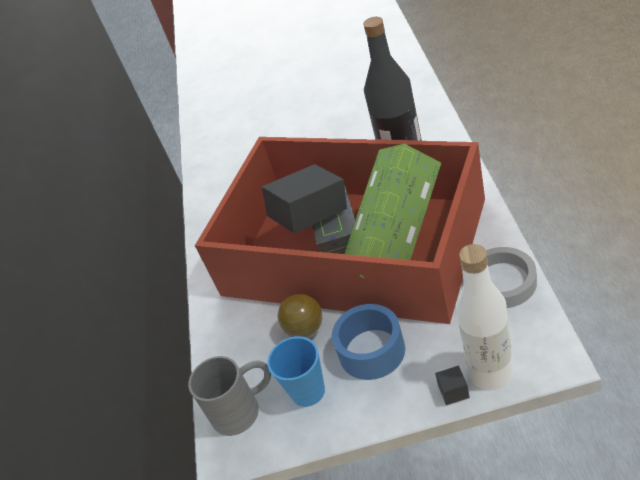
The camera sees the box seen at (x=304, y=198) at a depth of 112 cm.
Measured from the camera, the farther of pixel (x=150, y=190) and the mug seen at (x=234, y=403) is pixel (x=150, y=190).
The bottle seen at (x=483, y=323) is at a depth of 89 cm.
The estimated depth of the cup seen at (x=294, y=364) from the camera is 105 cm.
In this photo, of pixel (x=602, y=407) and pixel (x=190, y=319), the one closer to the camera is pixel (x=190, y=319).
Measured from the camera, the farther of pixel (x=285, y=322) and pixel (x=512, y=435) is pixel (x=512, y=435).
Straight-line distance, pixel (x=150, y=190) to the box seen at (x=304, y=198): 134 cm.
